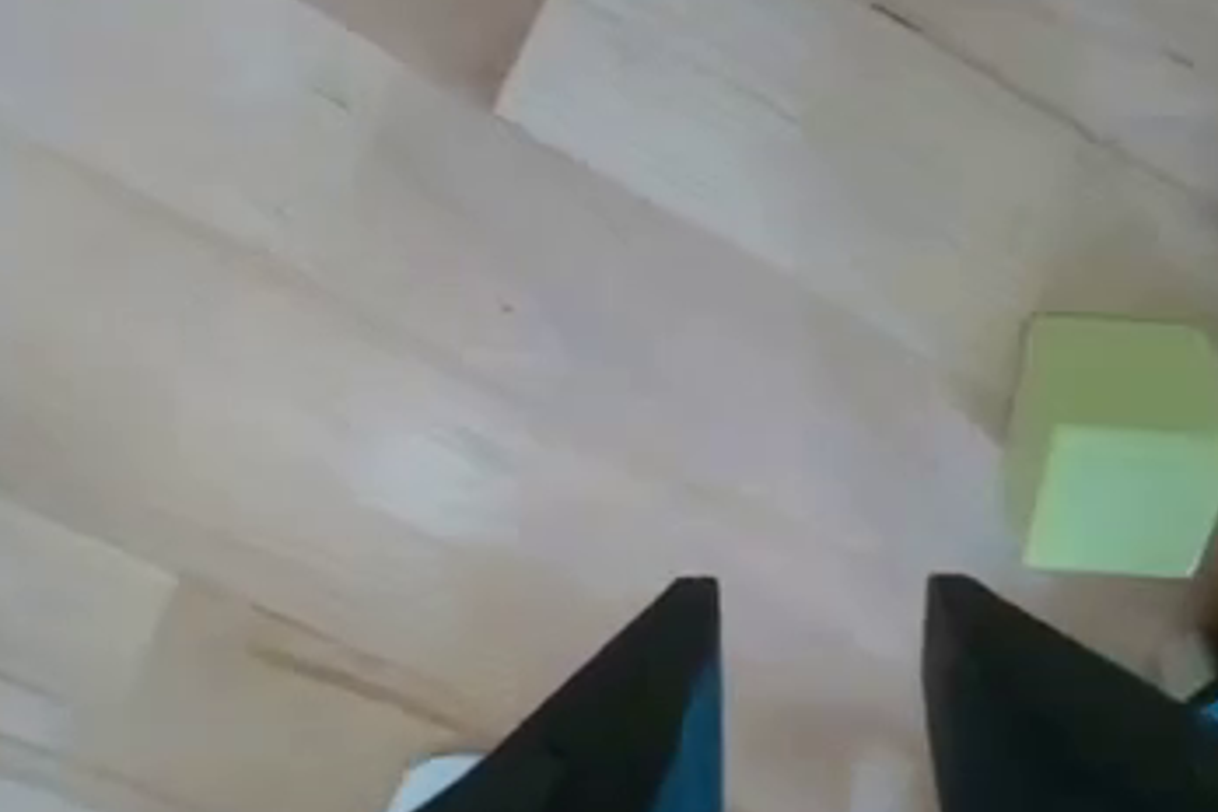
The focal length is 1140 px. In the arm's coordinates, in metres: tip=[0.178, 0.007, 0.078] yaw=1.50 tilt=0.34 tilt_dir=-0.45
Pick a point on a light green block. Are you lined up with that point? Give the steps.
Light green block: at (1128, 442)
Where the gripper would land: (884, 214)
Offset right in the image ≈ 0.036 m
Offset up in the image ≈ -0.015 m
Image right, in the arm's axes = (cos(yaw), sin(yaw)) = (cos(1.50), sin(1.50)) = (0.071, 0.997)
Image up, in the arm's axes = (-sin(yaw), cos(yaw)) = (-0.997, 0.071)
Move = offset right × image right + offset up × image up = 0.036 × (0.071, 0.997) + (-0.015) × (-0.997, 0.071) = (0.018, 0.035) m
Goal = tip + move = (0.178, 0.007) + (0.018, 0.035) = (0.196, 0.042) m
Distance to move = √(0.018² + 0.035²) = 0.039 m
Lined up (within 0.02 m)? 0.039 ≥ 0.02, so no
